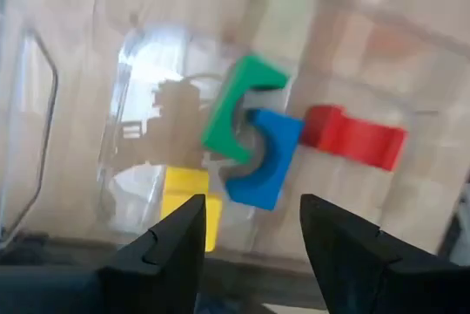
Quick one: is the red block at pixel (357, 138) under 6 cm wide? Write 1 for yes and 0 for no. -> 1
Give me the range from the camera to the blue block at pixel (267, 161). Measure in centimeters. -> ~19.6 cm.
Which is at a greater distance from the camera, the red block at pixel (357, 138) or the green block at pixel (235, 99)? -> The red block.
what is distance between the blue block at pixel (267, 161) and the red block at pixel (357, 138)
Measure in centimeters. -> ~6.4 cm.
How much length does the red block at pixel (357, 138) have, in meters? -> ~0.067 m.
